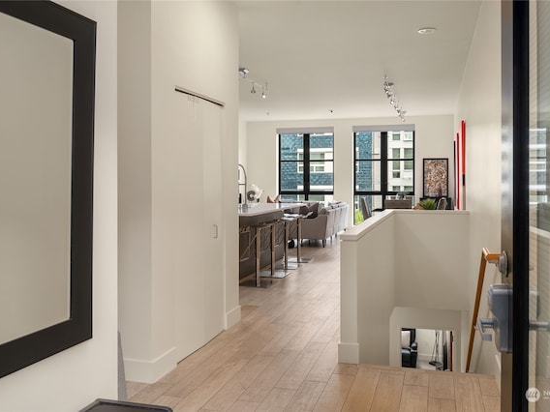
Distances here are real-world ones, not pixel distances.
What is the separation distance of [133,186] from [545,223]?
2776 mm

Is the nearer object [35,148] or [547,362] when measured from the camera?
[547,362]

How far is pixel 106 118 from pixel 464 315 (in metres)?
5.73

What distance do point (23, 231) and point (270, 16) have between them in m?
4.28

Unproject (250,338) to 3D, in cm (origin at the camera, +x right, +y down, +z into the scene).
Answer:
(-20, 109, 440)

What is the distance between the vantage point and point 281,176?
14.7 metres

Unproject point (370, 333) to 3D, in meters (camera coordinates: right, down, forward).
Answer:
(0.86, 1.15, 4.79)

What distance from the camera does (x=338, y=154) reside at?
547 inches

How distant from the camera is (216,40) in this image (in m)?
4.41

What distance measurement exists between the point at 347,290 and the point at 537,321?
9.05 feet

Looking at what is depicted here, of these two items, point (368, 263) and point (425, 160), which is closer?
point (368, 263)

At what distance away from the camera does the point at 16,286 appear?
4.38 feet

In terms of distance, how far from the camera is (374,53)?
6652mm

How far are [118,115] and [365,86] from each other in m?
6.21

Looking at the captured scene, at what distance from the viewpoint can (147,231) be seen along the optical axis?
344 cm

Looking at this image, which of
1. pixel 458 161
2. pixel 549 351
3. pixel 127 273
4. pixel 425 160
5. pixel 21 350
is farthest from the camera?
pixel 425 160

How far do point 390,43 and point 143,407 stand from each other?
5.49 meters

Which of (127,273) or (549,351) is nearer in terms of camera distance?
(549,351)

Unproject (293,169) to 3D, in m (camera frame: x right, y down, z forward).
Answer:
(0.52, -0.99, 14.61)

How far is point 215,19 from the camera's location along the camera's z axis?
4388 millimetres

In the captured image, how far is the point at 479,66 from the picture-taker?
4991 mm

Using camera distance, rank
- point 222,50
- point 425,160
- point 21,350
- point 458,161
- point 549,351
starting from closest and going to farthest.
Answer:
1. point 549,351
2. point 21,350
3. point 222,50
4. point 458,161
5. point 425,160

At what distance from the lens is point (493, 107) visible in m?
3.73
